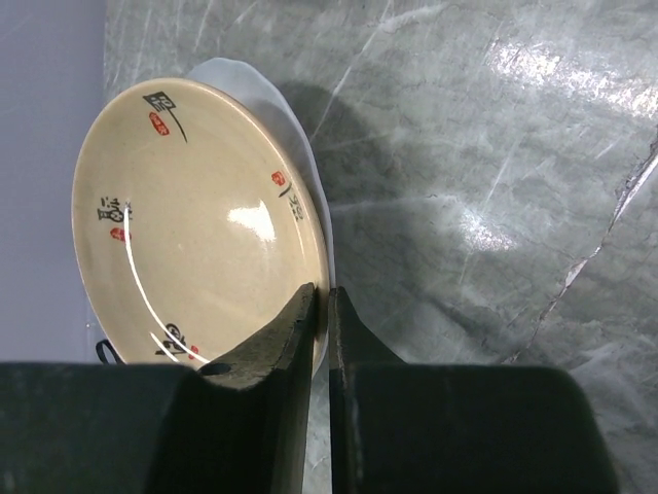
- How far must the fingertips go to be at the tan plate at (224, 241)? In m, please.
- About 0.068 m.
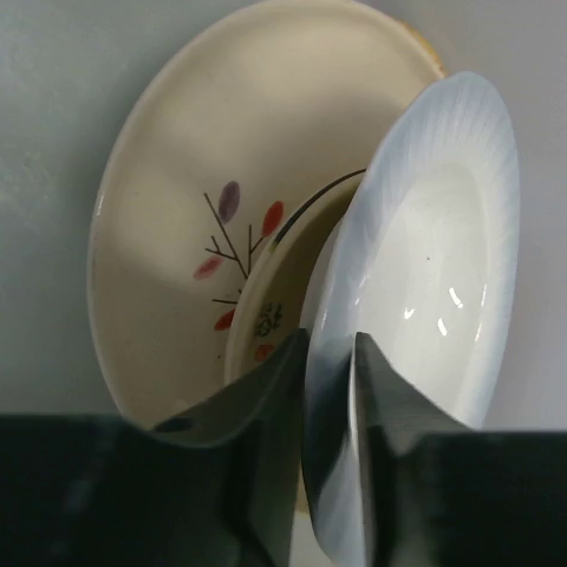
- How far must the fingertips go to be at the white plate at (279, 103)? In m, please.
- About 0.090 m.
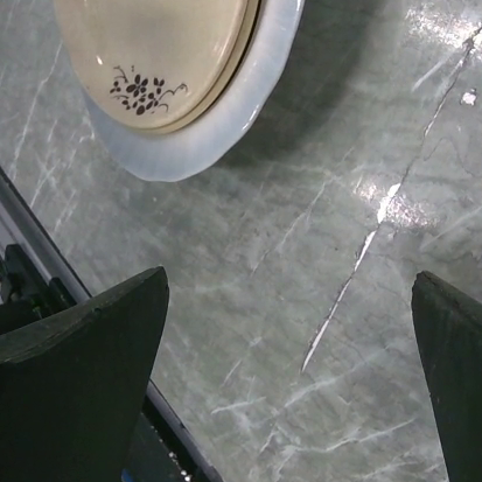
- How far must the fingertips go to be at the cream plate at (149, 16)? In m, please.
- About 0.167 m.
